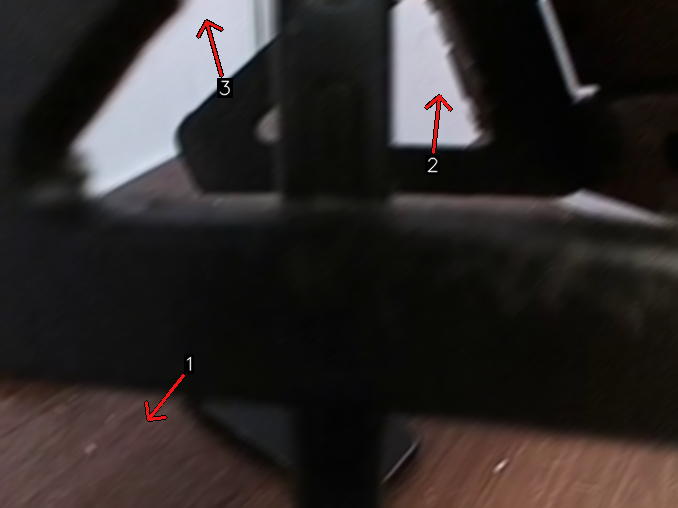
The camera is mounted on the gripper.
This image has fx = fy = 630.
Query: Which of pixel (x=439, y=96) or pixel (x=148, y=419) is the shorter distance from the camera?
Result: It looks like pixel (x=148, y=419) is nearer.
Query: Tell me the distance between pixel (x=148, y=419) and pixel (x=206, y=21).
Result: Roughly 560 mm.
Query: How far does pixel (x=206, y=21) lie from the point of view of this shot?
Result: Roughly 779 mm from the viewpoint.
